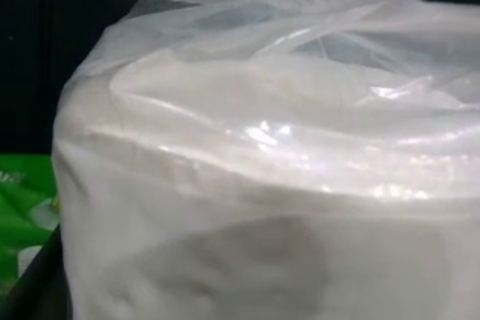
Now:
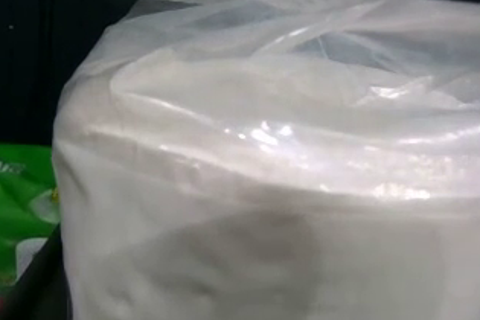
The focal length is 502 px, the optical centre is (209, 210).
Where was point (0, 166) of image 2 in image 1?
[1, 176]
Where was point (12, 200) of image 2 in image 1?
[13, 209]
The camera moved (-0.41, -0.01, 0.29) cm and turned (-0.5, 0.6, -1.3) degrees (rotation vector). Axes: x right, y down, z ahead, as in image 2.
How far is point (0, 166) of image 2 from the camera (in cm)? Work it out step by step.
Same point in image 1: (1, 176)
Lens distortion: small
Corrected for the turn = (1, 176) rotated by (0.5, -0.6, 1.3) degrees = (-4, 167)
Parallax in x = -4 - 0 = -4 px, too small to triangulate
Depth by eye ~ 30.4 cm
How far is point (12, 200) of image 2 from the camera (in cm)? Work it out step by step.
Same point in image 1: (13, 209)
Lens distortion: small
Corrected for the turn = (13, 209) rotated by (0.5, -0.6, 1.3) degrees = (7, 200)
Parallax in x = 7 - 12 = -5 px, too small to triangulate
Depth by eye ~ 29.5 cm
